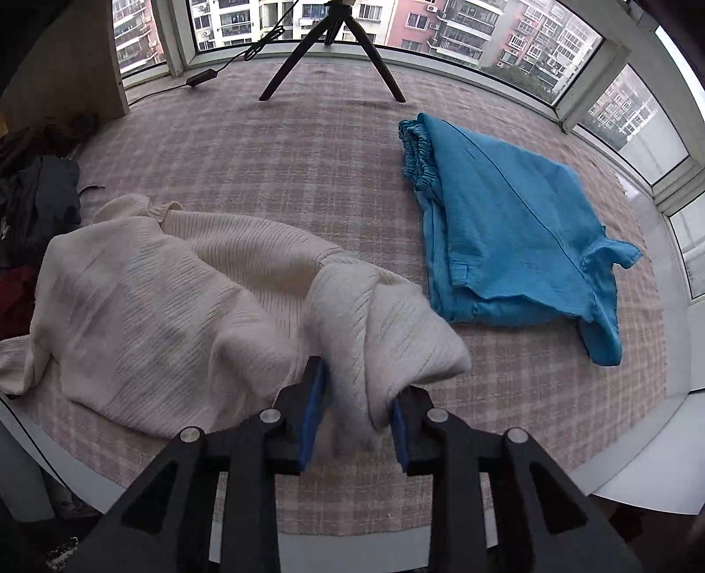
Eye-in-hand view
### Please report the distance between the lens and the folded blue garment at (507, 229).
The distance between the camera and the folded blue garment at (507, 229) comes out to 9.3 in.

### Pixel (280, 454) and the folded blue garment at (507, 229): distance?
The real-world distance between pixel (280, 454) and the folded blue garment at (507, 229) is approximately 10.5 in.

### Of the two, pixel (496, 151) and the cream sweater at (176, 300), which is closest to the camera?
In the comparison between pixel (496, 151) and the cream sweater at (176, 300), the closer to the camera is the cream sweater at (176, 300).

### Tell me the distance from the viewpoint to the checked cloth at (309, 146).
The checked cloth at (309, 146) appears at a camera distance of 10.7 in.

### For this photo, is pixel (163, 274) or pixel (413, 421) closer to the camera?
Comparing pixel (163, 274) and pixel (413, 421), the smaller distance from the camera belongs to pixel (413, 421).

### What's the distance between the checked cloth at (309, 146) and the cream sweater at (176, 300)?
The distance separating the checked cloth at (309, 146) and the cream sweater at (176, 300) is roughly 8.5 in.

